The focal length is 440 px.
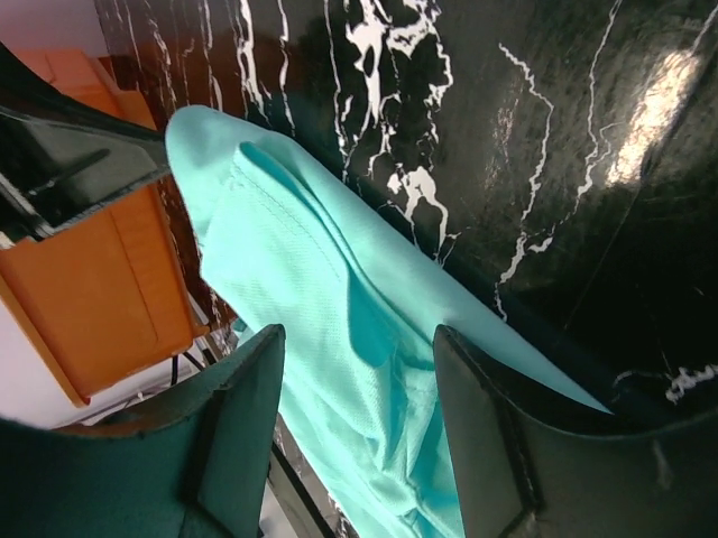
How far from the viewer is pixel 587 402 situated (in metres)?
0.114

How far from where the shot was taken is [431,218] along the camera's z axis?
0.487 feet

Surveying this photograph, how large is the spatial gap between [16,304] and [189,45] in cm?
28.6

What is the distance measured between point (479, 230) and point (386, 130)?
4.9cm

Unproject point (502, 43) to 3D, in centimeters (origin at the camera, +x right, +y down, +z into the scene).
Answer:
(3.4, -5.6, 10.5)

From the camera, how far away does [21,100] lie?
22.4 centimetres

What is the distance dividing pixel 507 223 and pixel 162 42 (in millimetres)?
323

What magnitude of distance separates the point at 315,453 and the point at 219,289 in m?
0.141

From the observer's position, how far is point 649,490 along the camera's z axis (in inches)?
1.73

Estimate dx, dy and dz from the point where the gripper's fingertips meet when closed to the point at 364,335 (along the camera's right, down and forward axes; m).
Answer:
(0.002, 0.005, 0.027)

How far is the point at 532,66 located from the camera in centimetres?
10.1

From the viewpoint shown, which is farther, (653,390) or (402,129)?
(402,129)

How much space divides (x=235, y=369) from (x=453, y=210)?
8.1 centimetres

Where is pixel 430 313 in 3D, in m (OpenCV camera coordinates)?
(0.023, 0.014, 0.151)

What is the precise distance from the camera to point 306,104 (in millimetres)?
189

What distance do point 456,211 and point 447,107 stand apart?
0.031 metres

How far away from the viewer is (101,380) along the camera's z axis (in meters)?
0.499

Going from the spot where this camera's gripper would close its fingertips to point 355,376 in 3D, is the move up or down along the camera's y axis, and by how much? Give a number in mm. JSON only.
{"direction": "down", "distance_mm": 24}

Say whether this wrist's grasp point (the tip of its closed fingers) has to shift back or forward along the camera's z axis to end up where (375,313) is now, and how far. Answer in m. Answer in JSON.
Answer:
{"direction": "forward", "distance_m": 0.030}

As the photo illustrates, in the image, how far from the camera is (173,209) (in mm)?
507

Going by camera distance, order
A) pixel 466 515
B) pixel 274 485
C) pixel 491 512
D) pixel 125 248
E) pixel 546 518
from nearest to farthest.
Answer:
pixel 546 518
pixel 491 512
pixel 466 515
pixel 125 248
pixel 274 485

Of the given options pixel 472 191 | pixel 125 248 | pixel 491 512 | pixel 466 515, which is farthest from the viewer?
pixel 125 248

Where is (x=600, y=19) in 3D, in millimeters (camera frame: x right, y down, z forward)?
(47, -51, 87)

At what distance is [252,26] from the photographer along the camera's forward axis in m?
0.204

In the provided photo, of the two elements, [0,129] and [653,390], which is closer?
[653,390]

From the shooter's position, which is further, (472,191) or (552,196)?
(472,191)

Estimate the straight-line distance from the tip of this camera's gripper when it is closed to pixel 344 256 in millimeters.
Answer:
43
